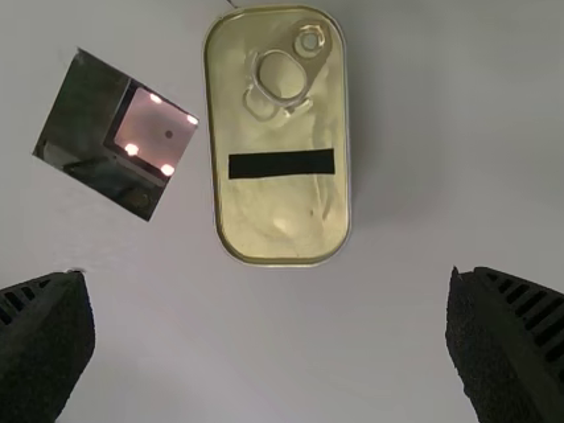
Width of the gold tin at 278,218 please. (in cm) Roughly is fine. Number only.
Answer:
5
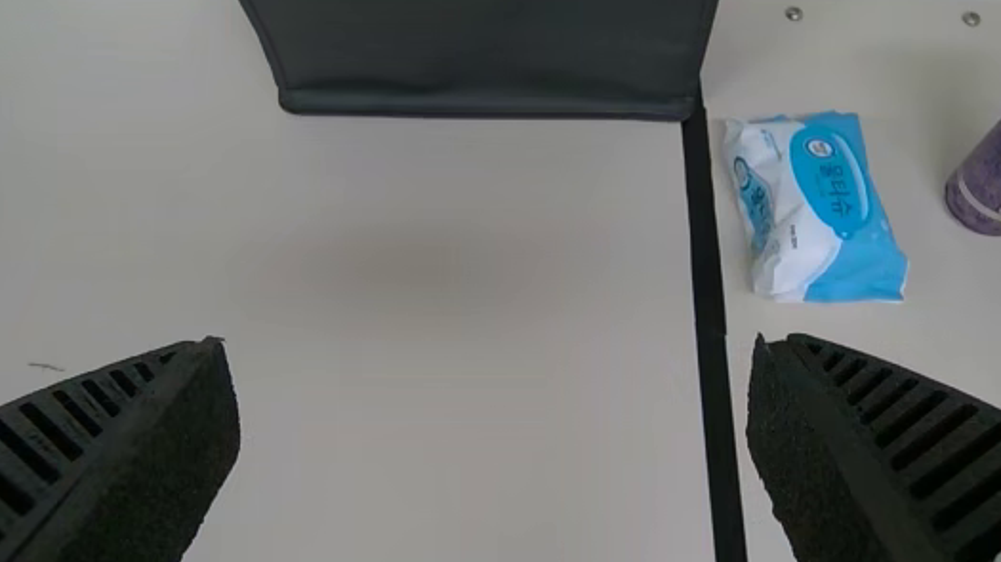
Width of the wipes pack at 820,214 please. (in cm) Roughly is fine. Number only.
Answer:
8
